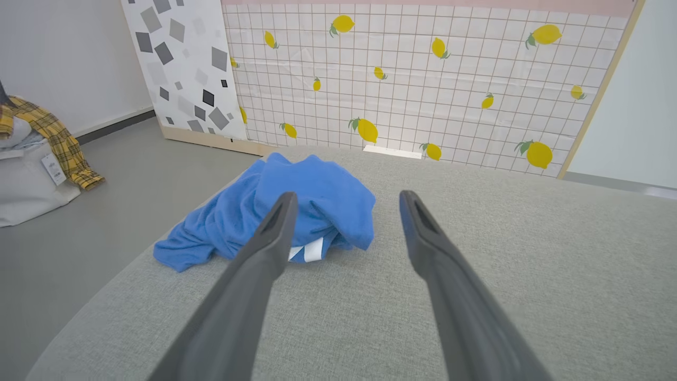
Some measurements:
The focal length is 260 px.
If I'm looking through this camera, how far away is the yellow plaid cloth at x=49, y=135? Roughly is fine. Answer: ~90 centimeters
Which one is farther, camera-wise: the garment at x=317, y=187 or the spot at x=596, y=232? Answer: the spot at x=596, y=232
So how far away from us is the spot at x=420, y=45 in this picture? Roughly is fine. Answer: ~79 centimeters
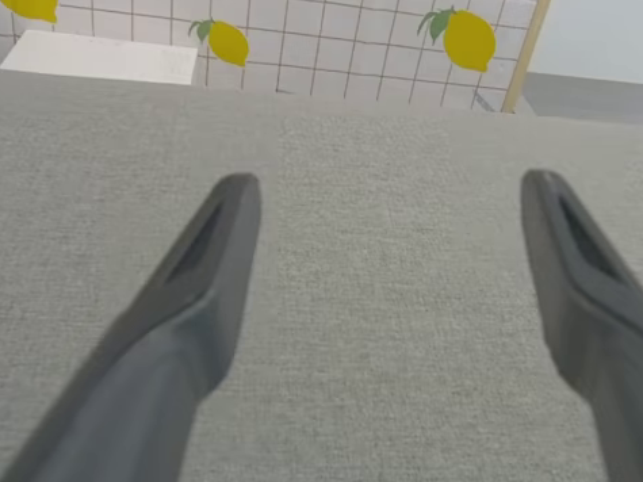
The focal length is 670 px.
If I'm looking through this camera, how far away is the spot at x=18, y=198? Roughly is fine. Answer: ~29 centimeters
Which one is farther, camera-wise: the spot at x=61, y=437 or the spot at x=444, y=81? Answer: the spot at x=444, y=81
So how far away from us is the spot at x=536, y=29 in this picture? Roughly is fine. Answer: ~88 centimeters
